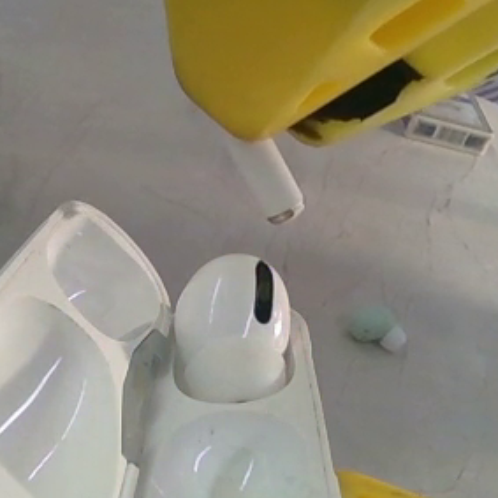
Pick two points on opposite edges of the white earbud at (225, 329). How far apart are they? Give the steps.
Physical span: about 1.4 cm
Opposite edges: (175, 329), (289, 329)
Span in the image = 289 - 175 = 114 px
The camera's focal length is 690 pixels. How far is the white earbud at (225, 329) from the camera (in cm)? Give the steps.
Distance from the camera = focal length * physical span / span in the image = 690 * 1.4 / 114 = 8.5 cm
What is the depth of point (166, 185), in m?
0.370
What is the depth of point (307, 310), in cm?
32.5
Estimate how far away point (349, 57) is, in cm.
7.2
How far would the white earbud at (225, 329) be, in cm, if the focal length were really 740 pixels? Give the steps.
Distance from the camera = focal length * physical span / span in the image = 740 * 1.4 / 114 = 9.1 cm
